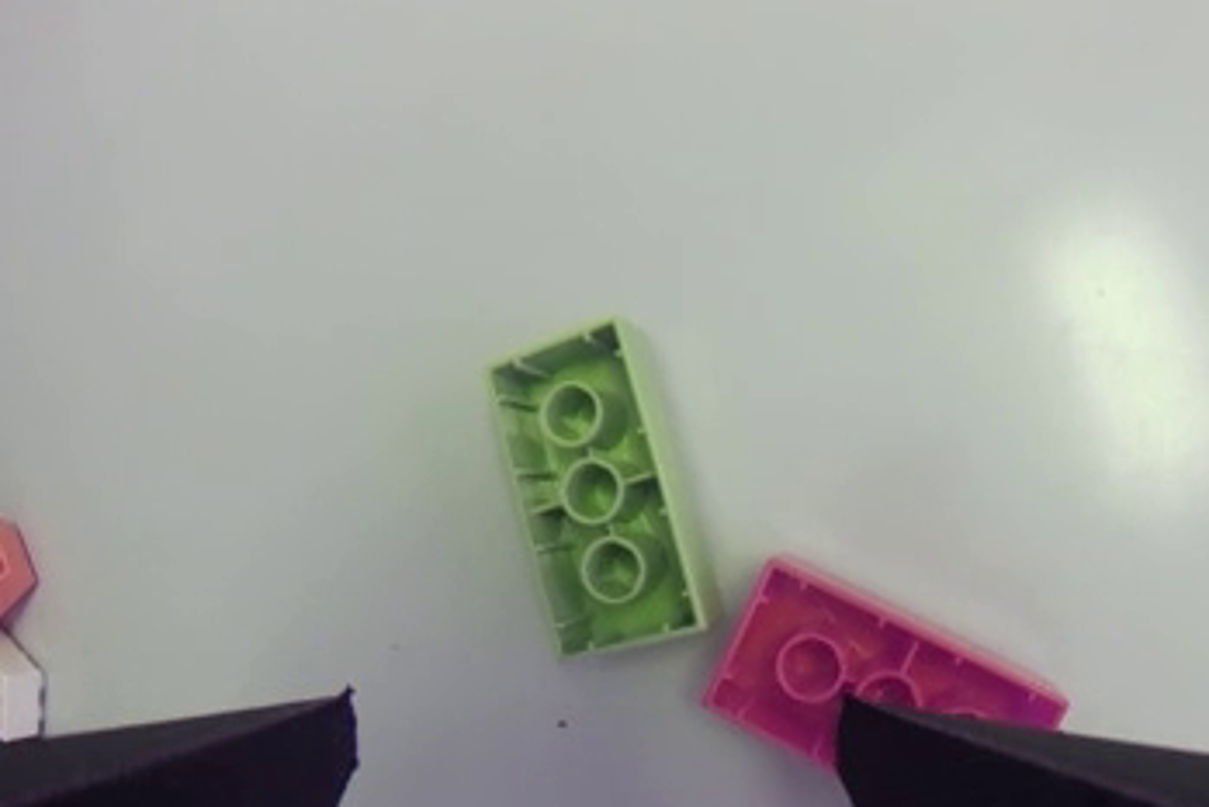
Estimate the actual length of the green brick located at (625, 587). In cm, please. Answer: 6.3 cm
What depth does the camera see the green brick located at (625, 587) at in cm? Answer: 15.8 cm
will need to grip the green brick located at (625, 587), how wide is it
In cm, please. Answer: 3.2 cm
